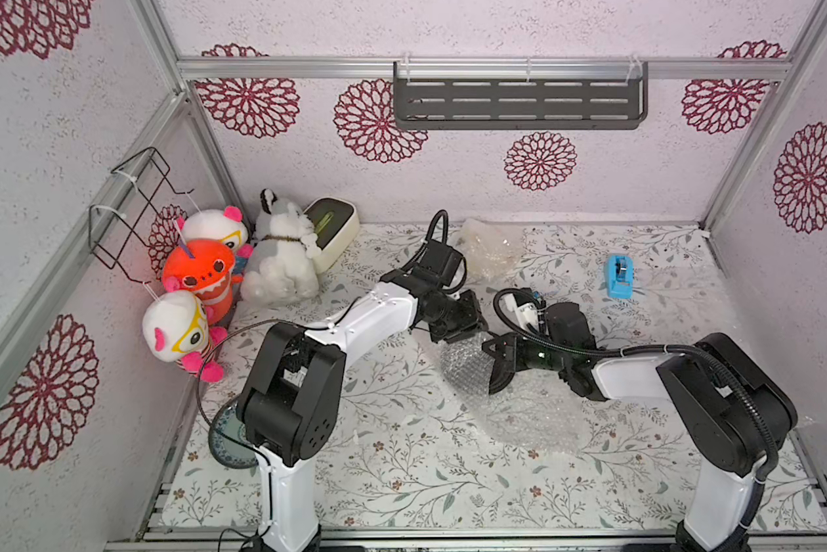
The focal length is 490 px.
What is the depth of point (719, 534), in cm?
61.7
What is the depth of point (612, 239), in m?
1.221
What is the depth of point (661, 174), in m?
1.176
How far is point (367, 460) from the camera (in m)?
0.869
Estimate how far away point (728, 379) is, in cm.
57.8
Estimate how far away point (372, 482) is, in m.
0.847
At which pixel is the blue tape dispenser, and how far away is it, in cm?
(621, 270), 110.2 cm
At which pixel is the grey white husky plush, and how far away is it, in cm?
(282, 268), 100.3 cm
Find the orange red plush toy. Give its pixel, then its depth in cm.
(201, 268), 90.7 cm
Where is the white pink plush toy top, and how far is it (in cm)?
(227, 225), 96.0 cm
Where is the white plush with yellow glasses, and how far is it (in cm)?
(176, 326), 82.0 cm
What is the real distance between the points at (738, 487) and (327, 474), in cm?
63.4
